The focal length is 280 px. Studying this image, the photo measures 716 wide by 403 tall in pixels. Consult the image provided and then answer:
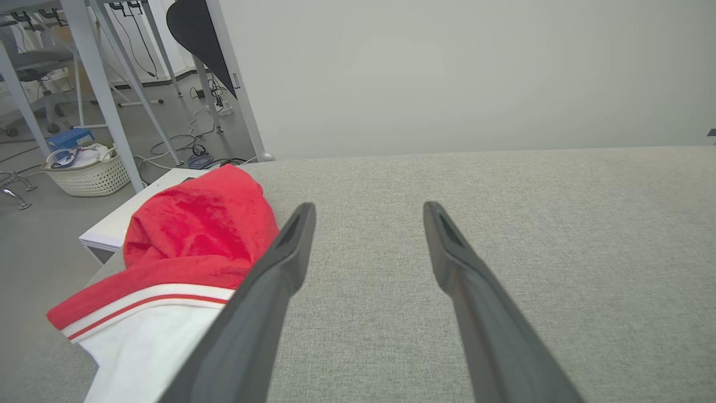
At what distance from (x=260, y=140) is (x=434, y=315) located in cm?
65.2

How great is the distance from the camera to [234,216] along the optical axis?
26.6 cm

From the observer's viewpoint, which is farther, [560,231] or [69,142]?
[69,142]

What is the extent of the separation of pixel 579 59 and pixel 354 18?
47.3cm

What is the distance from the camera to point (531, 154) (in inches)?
17.17

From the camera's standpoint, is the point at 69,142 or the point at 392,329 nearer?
the point at 392,329

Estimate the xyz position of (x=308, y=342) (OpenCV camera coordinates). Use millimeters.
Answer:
(-39, 122, 220)

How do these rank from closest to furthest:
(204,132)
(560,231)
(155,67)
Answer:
(560,231), (204,132), (155,67)

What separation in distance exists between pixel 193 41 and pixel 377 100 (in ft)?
3.128

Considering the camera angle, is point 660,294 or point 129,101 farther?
point 129,101

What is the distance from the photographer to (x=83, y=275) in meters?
0.797

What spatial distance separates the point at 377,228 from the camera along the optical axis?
31.1 cm

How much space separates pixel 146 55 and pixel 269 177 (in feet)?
8.705

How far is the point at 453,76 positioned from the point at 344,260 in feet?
1.646

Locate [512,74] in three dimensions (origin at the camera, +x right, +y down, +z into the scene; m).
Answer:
(0.335, -0.255, 0.579)

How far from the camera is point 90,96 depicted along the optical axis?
1.929 metres

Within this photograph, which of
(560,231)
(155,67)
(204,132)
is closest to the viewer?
(560,231)

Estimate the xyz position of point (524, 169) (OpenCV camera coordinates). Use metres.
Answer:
(0.242, -0.034, 0.391)

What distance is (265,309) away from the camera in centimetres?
6.6

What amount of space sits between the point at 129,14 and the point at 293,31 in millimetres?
2287

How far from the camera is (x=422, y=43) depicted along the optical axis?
21.95 inches

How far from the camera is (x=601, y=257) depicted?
0.254 meters

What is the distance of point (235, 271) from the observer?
23.8cm
